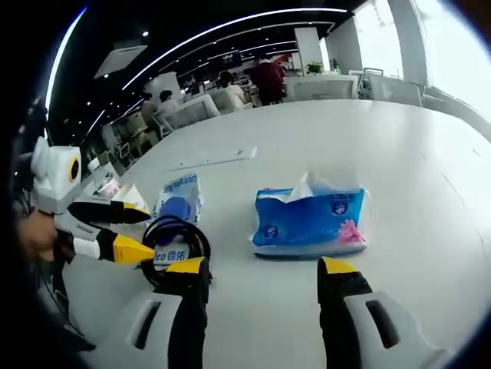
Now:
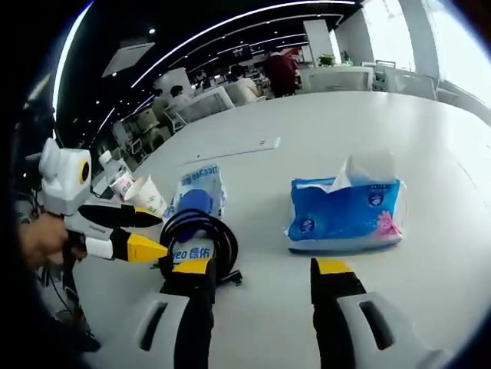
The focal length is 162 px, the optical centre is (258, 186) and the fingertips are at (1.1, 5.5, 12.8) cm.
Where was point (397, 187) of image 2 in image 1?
[361, 197]
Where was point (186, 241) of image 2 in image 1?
[166, 245]
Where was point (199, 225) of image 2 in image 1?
[177, 230]
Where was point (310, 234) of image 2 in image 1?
[273, 240]
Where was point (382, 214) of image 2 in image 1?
[345, 222]
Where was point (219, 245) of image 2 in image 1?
[194, 249]
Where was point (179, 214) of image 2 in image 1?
[159, 220]
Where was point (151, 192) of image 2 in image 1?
[135, 198]
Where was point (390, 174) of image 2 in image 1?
[354, 183]
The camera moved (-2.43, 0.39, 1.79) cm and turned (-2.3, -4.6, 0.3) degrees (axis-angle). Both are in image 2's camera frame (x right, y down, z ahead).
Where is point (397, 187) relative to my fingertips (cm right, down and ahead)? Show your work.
Match in image 1: (361, 197)
Lens distortion: too large to triangulate
Depth by eye ≈ 13.5 cm
Right of the camera ≈ 16.0 cm
Down from the camera ≈ 0.2 cm
From the fingertips = (right, down, depth) - fingertips = (16.0, 0.2, 13.5) - (1.1, 5.5, 12.8) = (14.9, -5.3, 0.7) cm
Between the fingers? no
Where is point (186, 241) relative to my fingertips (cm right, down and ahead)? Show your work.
Match in image 1: (166, 245)
Lens distortion: too large to triangulate
Depth by eye ≈ 21.9 cm
Right of the camera ≈ -11.0 cm
Down from the camera ≈ 8.4 cm
From the fingertips = (right, down, depth) - fingertips = (-11.0, 8.4, 21.9) - (1.1, 5.5, 12.8) = (-12.1, 2.9, 9.1) cm
Between the fingers? no
